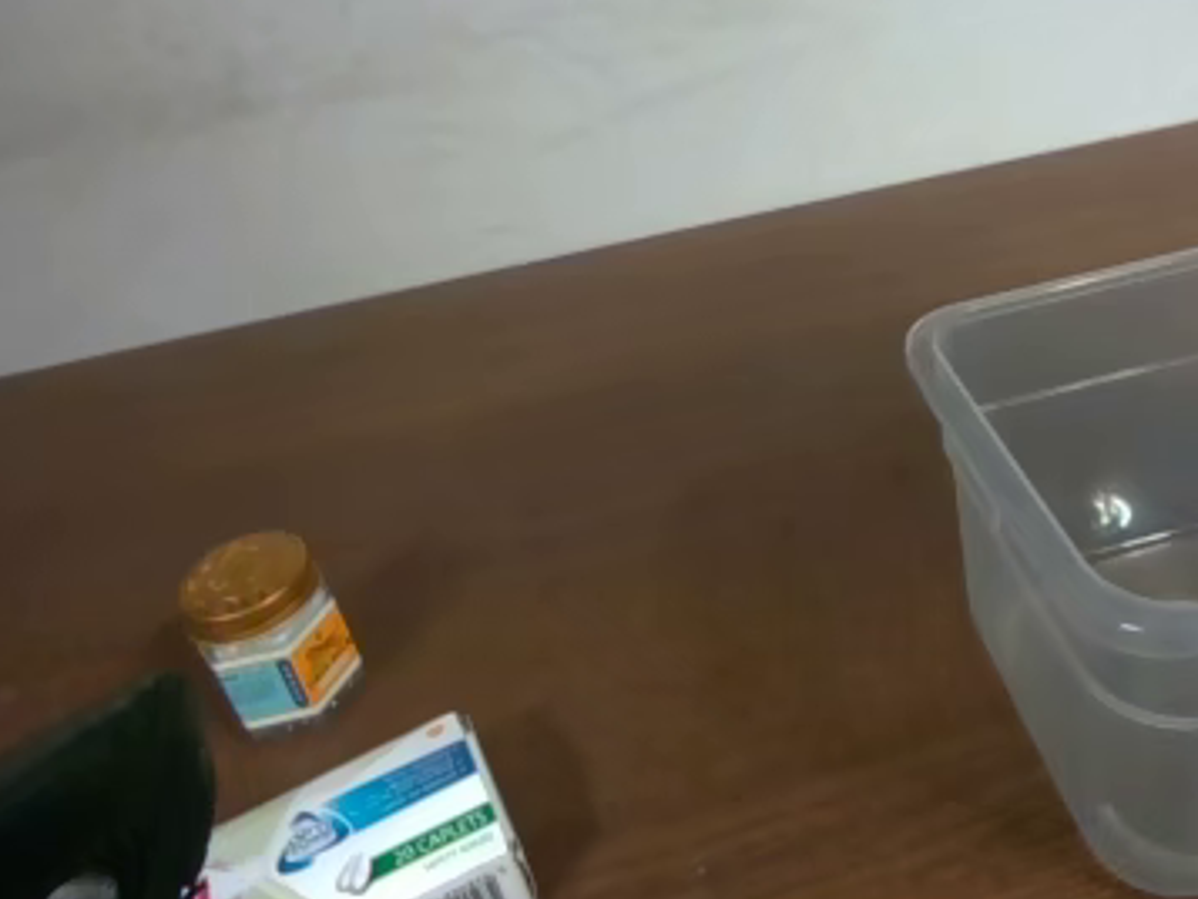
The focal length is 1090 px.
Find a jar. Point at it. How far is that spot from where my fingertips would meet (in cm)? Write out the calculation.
Where the fingertips would meet: at (735, 720), depth: about 9.5 cm
Jar: at (260, 612), depth: about 31.4 cm
Ahead = object depth - fingertip depth = 31.4 - 9.5 = 21.9 cm
Right of the fingertips: about -14.0 cm
Down from the fingertips: about 4.6 cm
Straight-line distance = sqrt(ahead^2 + right^2 + down^2) = sqrt(21.9^2 + (-14.0)^2 + 4.6^2) = 26.4 cm
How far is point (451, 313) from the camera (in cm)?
57.6
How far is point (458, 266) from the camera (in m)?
0.61
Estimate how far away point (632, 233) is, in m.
0.62
